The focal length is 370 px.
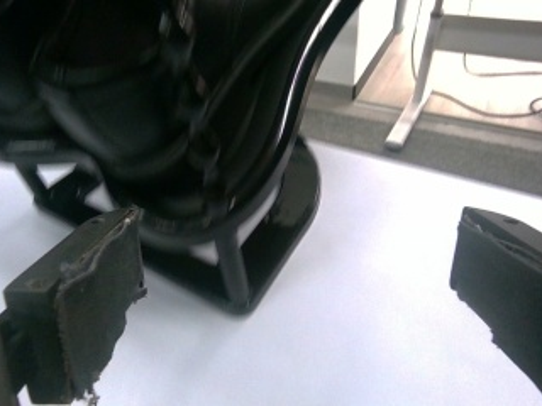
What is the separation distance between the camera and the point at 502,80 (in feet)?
5.812

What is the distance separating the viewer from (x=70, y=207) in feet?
1.206

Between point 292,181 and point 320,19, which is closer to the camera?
point 320,19

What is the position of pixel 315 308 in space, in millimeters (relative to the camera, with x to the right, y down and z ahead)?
(34, 81, 281)

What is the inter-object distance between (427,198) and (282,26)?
0.217 meters

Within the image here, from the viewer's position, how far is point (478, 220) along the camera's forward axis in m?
0.083

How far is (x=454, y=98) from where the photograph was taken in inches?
66.31

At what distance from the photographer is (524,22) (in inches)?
51.80

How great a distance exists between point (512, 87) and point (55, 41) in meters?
2.032

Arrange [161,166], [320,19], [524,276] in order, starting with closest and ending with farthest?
1. [524,276]
2. [161,166]
3. [320,19]

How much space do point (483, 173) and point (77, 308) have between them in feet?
4.900

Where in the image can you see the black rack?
(187, 127)

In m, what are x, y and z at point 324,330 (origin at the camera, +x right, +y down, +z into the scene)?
(0.039, 0.093, 0.268)

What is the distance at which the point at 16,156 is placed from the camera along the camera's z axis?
28.0cm

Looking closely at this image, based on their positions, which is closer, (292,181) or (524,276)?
(524,276)

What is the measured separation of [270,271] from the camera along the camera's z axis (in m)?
0.295

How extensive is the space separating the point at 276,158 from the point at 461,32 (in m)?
1.532

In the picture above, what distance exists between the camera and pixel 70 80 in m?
0.161
